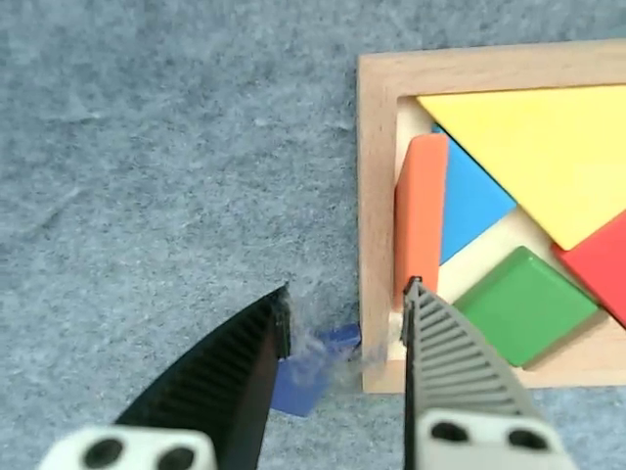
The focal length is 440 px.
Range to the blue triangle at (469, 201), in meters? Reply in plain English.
Along the camera's viewing axis, the blue triangle at (469, 201) is 0.129 meters out.
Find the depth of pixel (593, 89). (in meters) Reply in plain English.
Along the camera's viewing axis, pixel (593, 89) is 0.112 meters out.
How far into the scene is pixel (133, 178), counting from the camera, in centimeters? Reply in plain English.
The distance between the lens and pixel (133, 178) is 13.5 centimeters.
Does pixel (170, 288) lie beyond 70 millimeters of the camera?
yes
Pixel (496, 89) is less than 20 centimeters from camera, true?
yes
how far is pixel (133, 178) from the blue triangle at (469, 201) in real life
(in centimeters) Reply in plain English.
The blue triangle at (469, 201) and pixel (133, 178) are 10.1 centimeters apart.
